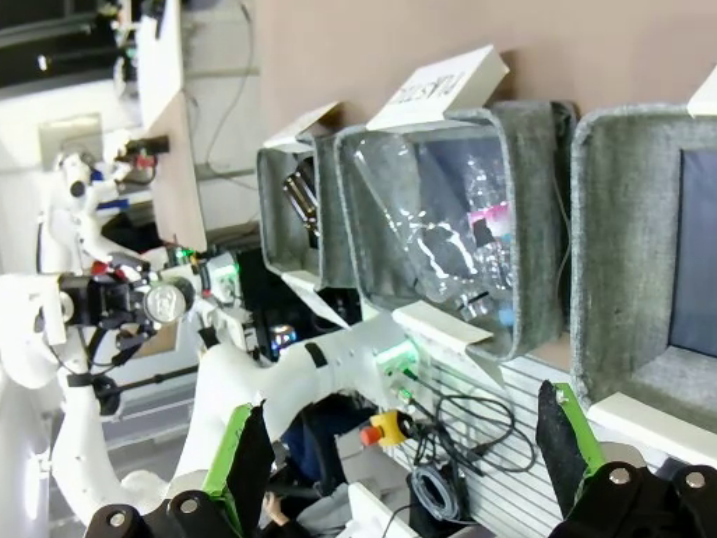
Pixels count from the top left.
Hey, which is nearer the camera, the point at 461,255 or the point at 13,46?
The point at 461,255.

camera to the point at 6,526 distance pls
Answer in centimetres.
256 centimeters.

camera to the point at 270,217 distance pls
Answer in centimetres.
92 centimeters.

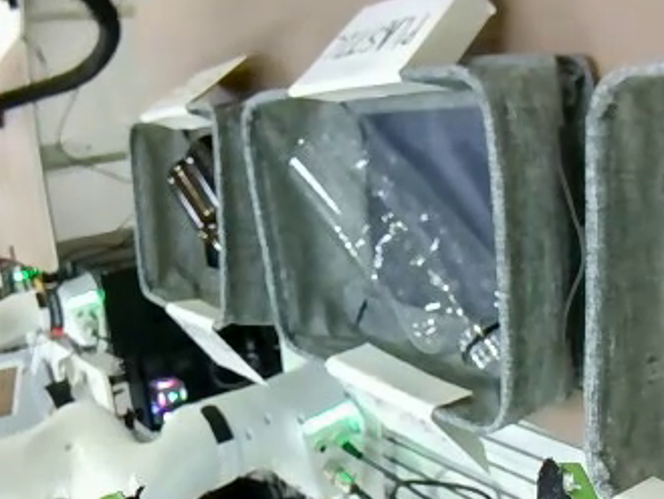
Hey, which is nearer the camera, the point at 37,368 or the point at 237,65?
The point at 237,65.

camera to the point at 368,65 distance pls
Answer in centimetres.
47 centimeters.

camera to the point at 190,386 distance pls
Answer in centimetres.
281 centimeters.

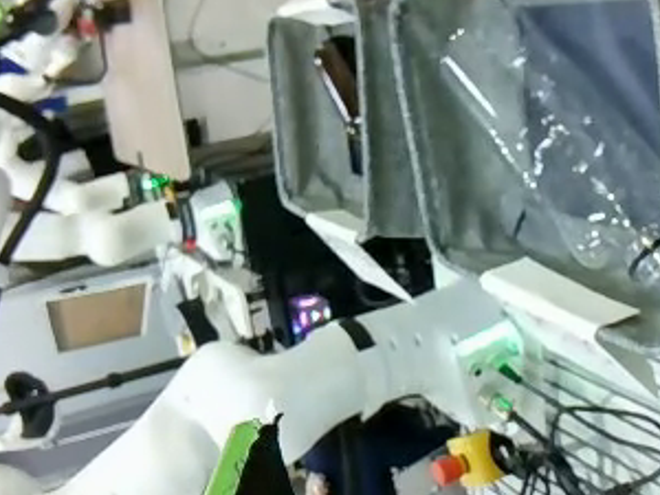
Hey, which is nearer the camera, the point at 410,333 or the point at 476,5?
The point at 476,5.

camera to the point at 392,141 distance pls
Answer in centimetres.
69 centimeters.

camera to the point at 564,243 distance pls
Answer in centimetres.
60 centimeters.

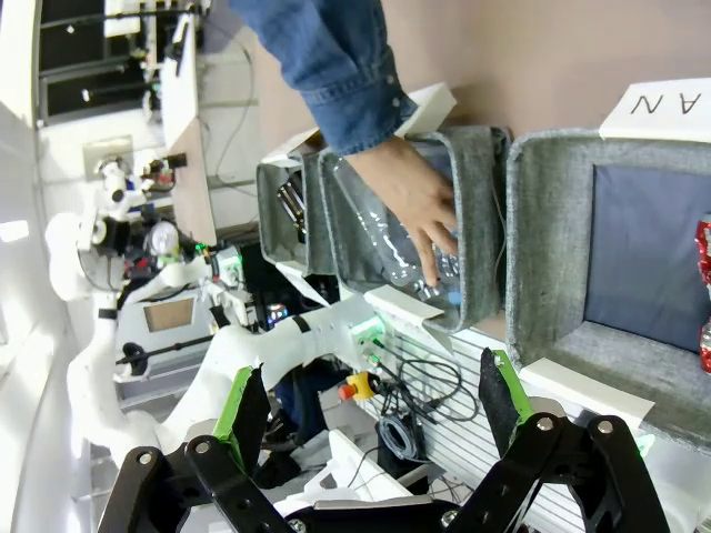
Hey, which is nearer the camera, the point at 139,372 or the point at 24,342?
The point at 139,372.

camera to the point at 672,211 distance pls
Answer in centimetres.
27 centimeters.

camera to the point at 533,138 distance pls
Answer in centimetres.
29 centimeters.

